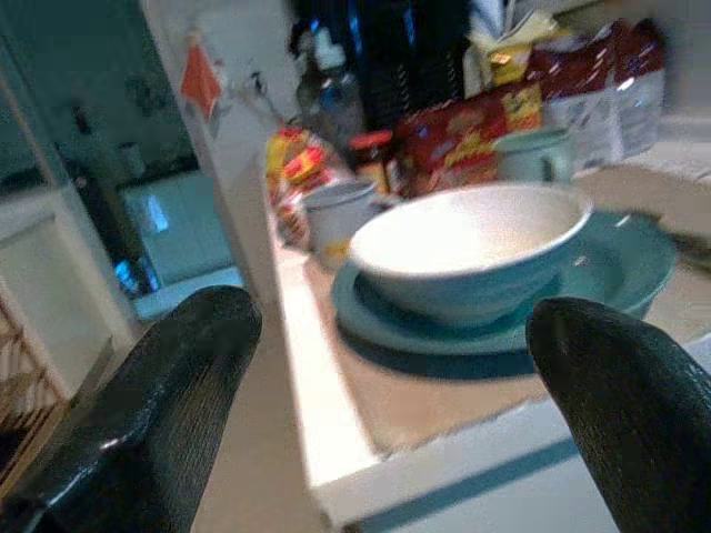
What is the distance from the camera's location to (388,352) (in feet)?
1.001

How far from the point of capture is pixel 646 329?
7.5 cm

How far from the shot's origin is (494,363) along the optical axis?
0.269 meters

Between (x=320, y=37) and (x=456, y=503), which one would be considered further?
(x=320, y=37)

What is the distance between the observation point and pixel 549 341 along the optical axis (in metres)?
0.095

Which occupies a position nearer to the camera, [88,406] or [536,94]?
[88,406]

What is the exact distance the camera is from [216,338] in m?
0.080

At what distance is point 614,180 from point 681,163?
78 mm

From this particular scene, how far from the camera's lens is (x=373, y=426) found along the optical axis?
0.248 metres

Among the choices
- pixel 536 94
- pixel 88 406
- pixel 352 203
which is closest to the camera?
pixel 88 406

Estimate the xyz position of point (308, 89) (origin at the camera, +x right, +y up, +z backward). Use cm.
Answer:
(-6.9, 23.7, -60.2)

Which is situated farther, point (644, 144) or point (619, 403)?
point (644, 144)

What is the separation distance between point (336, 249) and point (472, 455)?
0.248 meters

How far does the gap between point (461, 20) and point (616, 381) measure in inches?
29.81

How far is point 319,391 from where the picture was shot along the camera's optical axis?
0.940 ft

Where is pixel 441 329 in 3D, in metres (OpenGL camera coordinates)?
(0.053, -0.041, -0.297)

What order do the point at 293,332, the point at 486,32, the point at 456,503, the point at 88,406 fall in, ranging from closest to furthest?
the point at 88,406
the point at 456,503
the point at 293,332
the point at 486,32

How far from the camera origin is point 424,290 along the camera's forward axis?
0.259 m

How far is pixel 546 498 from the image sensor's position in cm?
27.9

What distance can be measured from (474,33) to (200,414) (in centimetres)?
73.7

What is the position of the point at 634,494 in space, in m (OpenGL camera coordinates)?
(0.042, -0.035, -0.069)

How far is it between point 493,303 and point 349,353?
0.106 metres
